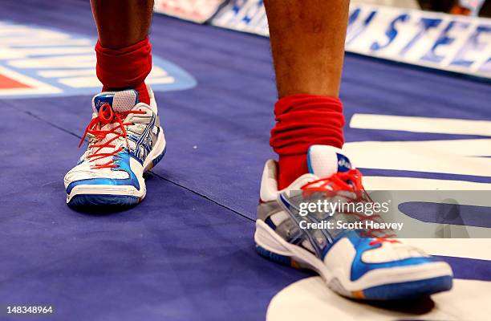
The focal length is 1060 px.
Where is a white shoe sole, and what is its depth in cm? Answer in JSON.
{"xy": [367, 282], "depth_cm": 135.8}
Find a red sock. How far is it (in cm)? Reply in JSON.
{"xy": [304, 131], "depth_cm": 148.2}
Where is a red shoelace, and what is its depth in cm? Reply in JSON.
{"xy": [360, 196], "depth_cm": 147.4}
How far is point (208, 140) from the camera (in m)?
2.20
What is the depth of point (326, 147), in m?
1.47
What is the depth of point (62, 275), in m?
1.42
